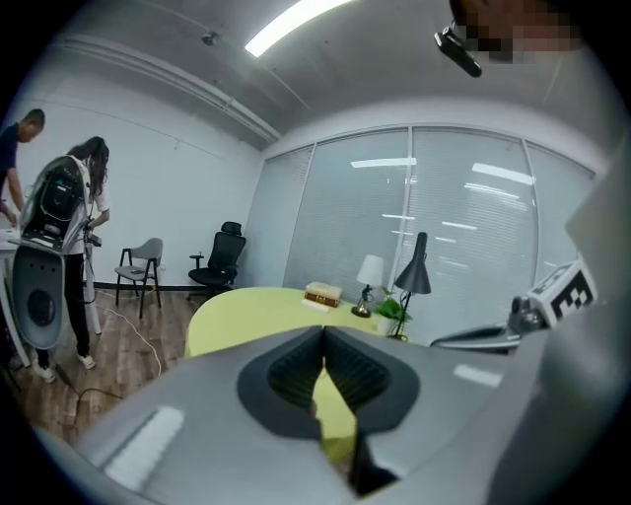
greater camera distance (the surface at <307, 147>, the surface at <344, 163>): the surface at <307, 147>
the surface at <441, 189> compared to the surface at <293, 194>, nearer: the surface at <441, 189>
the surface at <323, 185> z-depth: 5.0 ft
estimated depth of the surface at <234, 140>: 6.4 ft
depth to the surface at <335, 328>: 0.3 ft
